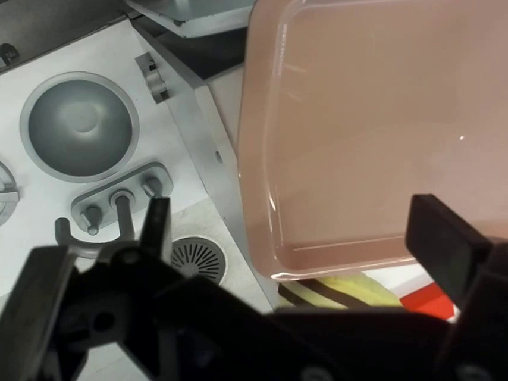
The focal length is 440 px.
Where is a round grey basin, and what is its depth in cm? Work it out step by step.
Position in the image: (80, 122)
Endpoints: (21, 117), (137, 136)
Size in the image = sqrt((137 - 21)**2 + (136 - 117)**2) = 118 px
Physical size ~ 15.9 cm
Distance = focal length * physical size / size in the image = 440 * 15.9 / 118 = 59.3 cm
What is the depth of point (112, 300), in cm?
11.1
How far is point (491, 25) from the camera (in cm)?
20.2
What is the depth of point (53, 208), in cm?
64.6
